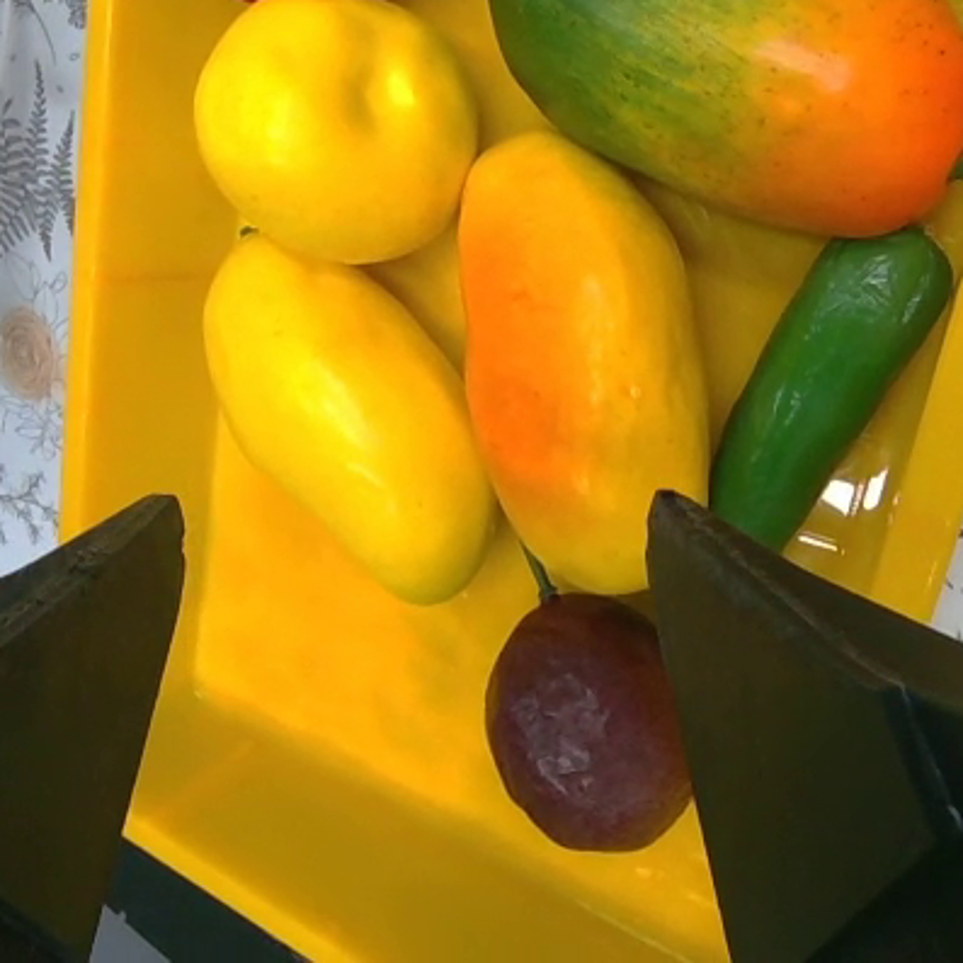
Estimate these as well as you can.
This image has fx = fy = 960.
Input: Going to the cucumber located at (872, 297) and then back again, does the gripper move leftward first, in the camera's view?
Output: No
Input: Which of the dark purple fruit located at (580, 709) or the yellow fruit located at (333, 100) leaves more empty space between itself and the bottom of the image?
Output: The yellow fruit
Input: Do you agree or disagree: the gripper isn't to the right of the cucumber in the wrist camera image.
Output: Agree
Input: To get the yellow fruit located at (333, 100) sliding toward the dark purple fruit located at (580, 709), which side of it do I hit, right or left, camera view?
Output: Left
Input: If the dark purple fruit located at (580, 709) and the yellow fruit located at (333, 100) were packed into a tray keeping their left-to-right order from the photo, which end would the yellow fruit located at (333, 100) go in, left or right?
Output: Left
